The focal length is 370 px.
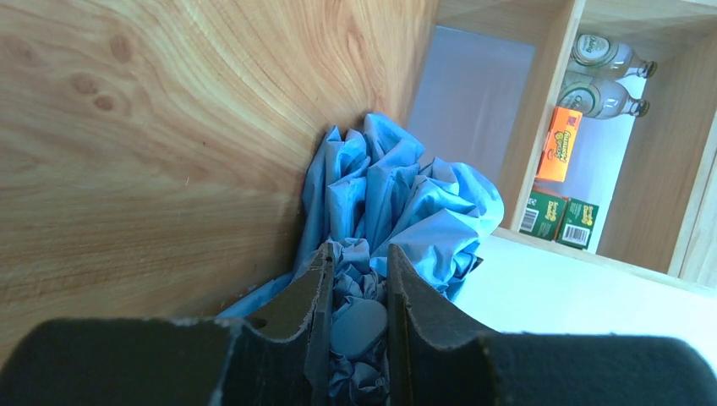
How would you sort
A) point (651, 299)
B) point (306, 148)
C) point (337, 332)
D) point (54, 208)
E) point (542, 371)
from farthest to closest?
point (651, 299) → point (306, 148) → point (337, 332) → point (54, 208) → point (542, 371)

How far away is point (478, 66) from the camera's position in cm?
76.9

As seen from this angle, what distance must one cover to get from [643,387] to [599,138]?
87.5 centimetres

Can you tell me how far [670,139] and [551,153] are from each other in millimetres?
211

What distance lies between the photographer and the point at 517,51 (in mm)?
748

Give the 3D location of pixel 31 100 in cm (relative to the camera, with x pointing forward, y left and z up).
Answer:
(5.9, 5.5, 1.7)

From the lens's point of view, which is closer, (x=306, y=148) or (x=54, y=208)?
(x=54, y=208)

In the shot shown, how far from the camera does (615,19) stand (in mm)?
567

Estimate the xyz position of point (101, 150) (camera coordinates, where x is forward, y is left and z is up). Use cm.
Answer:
(7.4, 5.4, 1.2)

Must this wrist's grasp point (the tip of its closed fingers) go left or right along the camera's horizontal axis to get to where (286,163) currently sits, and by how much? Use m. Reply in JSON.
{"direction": "left", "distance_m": 0.036}

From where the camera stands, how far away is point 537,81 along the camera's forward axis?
2.030 feet

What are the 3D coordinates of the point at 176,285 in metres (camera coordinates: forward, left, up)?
(0.113, 0.059, -0.025)

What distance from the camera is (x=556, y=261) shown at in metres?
0.75

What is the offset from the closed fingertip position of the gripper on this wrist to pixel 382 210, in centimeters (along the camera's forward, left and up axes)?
(5.0, -1.1, 1.5)

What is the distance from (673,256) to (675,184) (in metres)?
0.11

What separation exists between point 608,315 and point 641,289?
0.08 meters

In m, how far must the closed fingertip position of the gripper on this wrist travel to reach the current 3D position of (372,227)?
0.05

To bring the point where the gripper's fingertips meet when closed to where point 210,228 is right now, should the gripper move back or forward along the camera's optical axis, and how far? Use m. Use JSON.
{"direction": "back", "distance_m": 0.026}

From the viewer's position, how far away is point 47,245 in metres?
0.07

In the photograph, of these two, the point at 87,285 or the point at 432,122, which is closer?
the point at 87,285

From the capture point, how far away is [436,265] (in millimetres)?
175

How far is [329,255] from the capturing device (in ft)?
0.41

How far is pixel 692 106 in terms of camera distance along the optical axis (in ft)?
1.76

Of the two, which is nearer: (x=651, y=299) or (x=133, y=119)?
(x=133, y=119)

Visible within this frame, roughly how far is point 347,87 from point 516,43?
65.1cm

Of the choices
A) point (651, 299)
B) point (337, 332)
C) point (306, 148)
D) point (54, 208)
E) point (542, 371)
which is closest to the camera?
point (542, 371)

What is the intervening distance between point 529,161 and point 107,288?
0.53 meters
